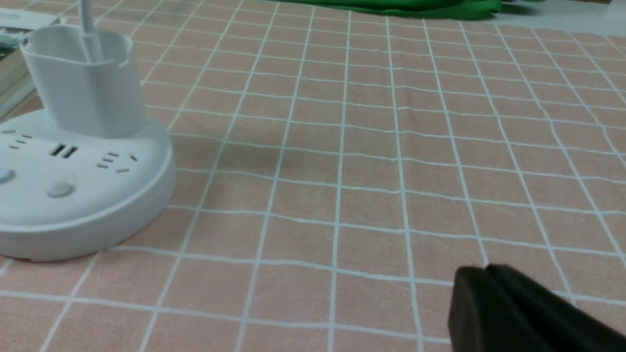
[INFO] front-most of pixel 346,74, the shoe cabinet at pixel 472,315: no shoe cabinet in view
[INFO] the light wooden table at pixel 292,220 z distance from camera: not visible
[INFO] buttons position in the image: 60,188
